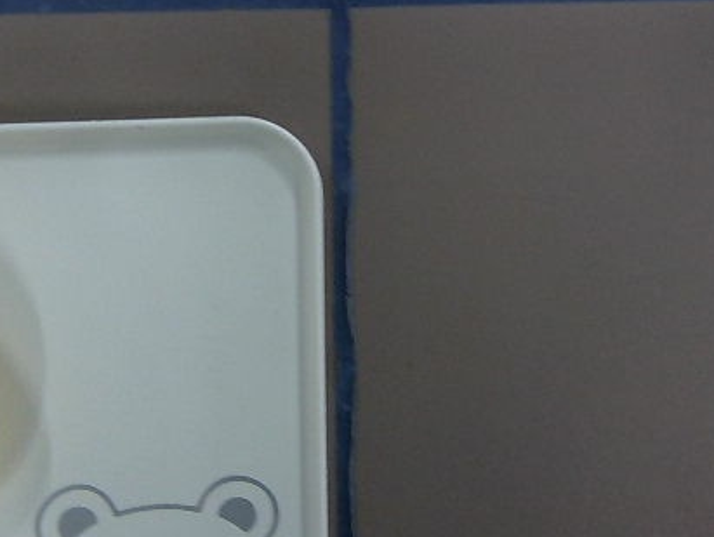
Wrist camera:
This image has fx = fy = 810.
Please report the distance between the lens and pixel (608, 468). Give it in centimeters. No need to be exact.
Close to 37 centimeters.
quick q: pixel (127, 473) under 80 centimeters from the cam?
Yes
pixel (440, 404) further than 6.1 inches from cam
Yes
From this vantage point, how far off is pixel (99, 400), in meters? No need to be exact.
Somewhere near 0.35 meters.
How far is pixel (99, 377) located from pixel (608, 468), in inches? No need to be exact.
The distance is about 9 inches.
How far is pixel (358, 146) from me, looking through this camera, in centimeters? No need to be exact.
Roughly 35 centimeters.
